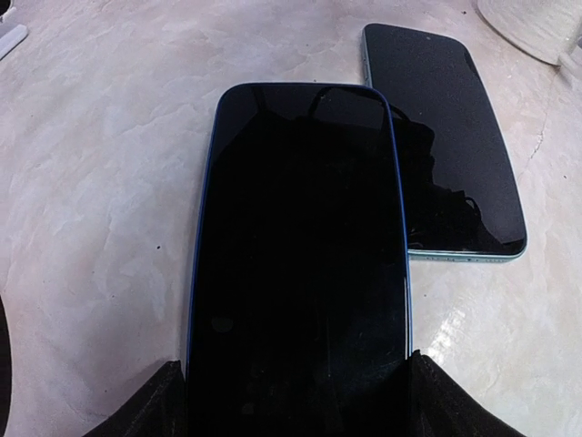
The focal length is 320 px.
Between the surface at column 451, row 325 and the surface at column 88, row 171, which is at greater depth?
1: the surface at column 88, row 171
2: the surface at column 451, row 325
1

Between the surface at column 180, row 349 and the surface at column 115, row 183, which is at greater depth?
1: the surface at column 115, row 183
2: the surface at column 180, row 349
1

Between the surface at column 400, row 334 and the surface at column 530, row 68, which is at greater depth?
1: the surface at column 530, row 68
2: the surface at column 400, row 334
1

How far apart, point to point, are the surface at column 451, row 325 and the surface at column 457, row 331? [mm]
4mm

Please tell me the depth of the surface at column 457, row 331 as seen from the camera.
1: 107mm
2: 56mm
1

How much distance lies between the surface at column 88, row 171 and the surface at column 530, row 68, point to point?
1: 306mm
2: 157mm
1

